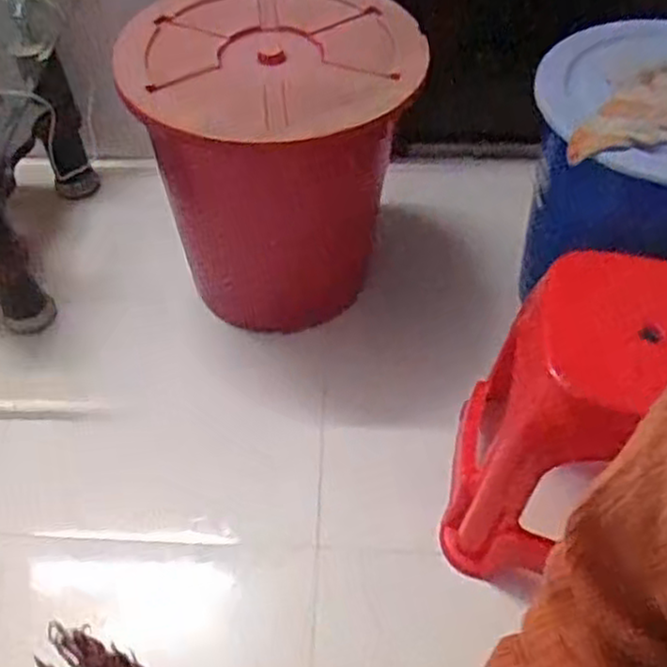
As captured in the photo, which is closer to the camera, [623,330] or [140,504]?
[623,330]

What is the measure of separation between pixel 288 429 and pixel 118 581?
428 millimetres

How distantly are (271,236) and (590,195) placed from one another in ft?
1.78

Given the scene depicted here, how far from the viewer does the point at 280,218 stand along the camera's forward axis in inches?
51.61

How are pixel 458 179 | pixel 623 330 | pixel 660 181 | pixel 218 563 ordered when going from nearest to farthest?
pixel 623 330
pixel 660 181
pixel 218 563
pixel 458 179

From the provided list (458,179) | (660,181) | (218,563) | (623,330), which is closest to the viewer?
(623,330)

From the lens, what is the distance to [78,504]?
4.563 ft

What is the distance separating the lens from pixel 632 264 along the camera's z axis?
1.05m

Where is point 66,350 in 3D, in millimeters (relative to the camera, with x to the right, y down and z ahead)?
(-564, 37, 1540)

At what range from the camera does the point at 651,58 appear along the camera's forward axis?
4.595 feet

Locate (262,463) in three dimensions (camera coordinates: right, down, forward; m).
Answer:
(-0.140, 0.255, 1.444)

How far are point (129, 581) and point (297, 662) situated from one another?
12.91 inches

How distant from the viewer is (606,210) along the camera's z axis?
3.910ft

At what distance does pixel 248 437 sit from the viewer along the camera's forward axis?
4.841 feet

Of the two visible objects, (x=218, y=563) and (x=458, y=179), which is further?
(x=458, y=179)

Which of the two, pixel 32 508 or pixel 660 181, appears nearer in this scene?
pixel 660 181

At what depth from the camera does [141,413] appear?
1.49m

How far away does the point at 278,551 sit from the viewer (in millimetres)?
1373

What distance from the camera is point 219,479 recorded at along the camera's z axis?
1426 mm

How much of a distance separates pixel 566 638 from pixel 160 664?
105.1 centimetres

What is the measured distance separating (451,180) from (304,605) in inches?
44.82

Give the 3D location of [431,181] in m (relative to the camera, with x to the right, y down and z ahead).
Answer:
(0.251, -0.390, 1.931)

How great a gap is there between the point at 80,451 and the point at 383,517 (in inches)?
23.44
